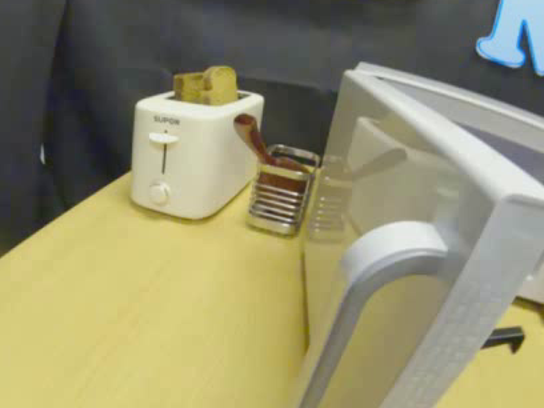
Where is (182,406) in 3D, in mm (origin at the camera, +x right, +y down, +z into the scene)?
(-72, 182, 299)

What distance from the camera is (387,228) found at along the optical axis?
163 millimetres

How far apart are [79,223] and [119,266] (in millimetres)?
123

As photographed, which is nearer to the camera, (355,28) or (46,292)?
(46,292)

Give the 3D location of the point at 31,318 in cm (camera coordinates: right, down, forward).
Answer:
(-23.4, 11.7, 35.1)

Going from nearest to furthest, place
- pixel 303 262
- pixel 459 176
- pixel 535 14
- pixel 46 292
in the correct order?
pixel 459 176
pixel 46 292
pixel 303 262
pixel 535 14

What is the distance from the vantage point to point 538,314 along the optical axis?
527 millimetres

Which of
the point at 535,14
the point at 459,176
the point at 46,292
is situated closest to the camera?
the point at 459,176

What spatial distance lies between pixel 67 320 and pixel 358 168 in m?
0.307

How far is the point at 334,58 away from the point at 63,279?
74.5cm

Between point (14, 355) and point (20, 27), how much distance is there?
768 millimetres

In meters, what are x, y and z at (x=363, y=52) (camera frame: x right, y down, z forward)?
(0.201, -0.386, 0.877)

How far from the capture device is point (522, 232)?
0.126m

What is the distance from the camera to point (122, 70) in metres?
0.884

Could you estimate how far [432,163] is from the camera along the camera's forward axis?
0.173 meters

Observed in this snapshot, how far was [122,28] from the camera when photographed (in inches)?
33.36

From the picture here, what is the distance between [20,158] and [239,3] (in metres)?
0.605

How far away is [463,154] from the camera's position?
15.2 cm

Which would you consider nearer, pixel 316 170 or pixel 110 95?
pixel 316 170

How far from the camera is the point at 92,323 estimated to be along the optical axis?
36.7 centimetres

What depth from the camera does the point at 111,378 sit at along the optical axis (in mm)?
309

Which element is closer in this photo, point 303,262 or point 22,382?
point 22,382

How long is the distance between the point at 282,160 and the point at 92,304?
0.323m
